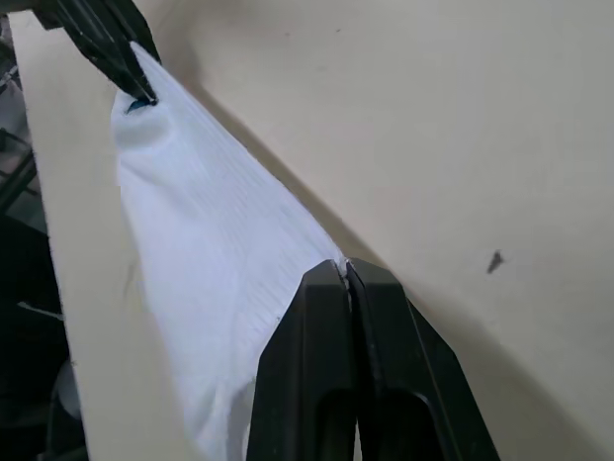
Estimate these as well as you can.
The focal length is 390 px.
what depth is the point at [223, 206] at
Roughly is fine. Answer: ~150 mm
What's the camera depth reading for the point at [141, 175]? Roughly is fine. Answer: ~185 mm
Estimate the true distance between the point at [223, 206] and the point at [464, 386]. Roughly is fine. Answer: ~112 mm
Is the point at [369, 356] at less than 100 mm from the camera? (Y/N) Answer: Y
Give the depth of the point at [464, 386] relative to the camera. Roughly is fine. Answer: ~60 mm
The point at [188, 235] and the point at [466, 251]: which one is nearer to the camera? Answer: The point at [466, 251]
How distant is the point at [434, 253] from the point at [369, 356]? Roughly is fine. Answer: ~67 mm
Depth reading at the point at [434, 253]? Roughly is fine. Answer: ~121 mm
